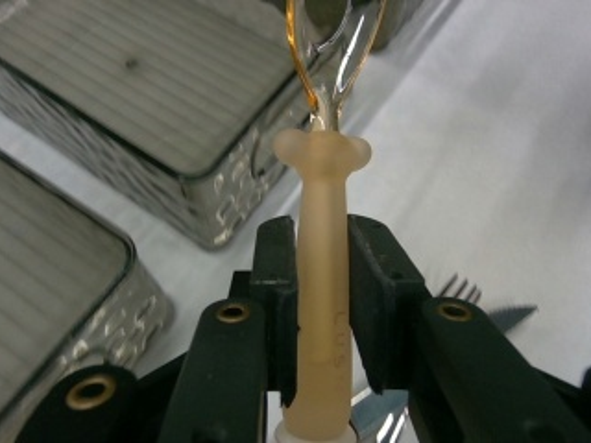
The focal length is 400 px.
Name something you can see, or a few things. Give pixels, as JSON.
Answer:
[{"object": "spoon", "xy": [324, 167]}]

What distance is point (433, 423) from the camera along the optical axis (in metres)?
0.06

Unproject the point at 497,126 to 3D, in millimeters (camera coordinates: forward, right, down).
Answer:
(264, 132, -62)

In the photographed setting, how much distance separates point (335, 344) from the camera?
88 millimetres

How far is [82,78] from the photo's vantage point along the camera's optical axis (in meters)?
0.26

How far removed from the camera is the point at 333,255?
0.09m

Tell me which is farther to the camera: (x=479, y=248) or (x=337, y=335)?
(x=479, y=248)

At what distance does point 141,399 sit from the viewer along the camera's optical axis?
2.25 inches

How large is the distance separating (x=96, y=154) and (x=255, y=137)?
3.02 inches

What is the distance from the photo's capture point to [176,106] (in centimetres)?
24.9

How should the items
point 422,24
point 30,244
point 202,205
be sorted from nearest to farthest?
point 202,205 → point 30,244 → point 422,24

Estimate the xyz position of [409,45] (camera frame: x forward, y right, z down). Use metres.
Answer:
(0.291, 0.082, -0.128)

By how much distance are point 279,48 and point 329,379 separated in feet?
0.81

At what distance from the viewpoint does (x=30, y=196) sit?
20.9 cm

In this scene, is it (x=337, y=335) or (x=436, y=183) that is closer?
(x=337, y=335)

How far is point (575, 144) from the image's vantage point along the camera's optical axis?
261 mm

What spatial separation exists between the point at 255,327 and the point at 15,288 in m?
0.19

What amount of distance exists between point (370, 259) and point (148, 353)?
0.485ft
